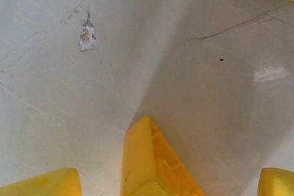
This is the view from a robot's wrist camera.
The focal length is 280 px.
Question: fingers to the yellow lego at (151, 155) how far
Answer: That's about 23 millimetres.

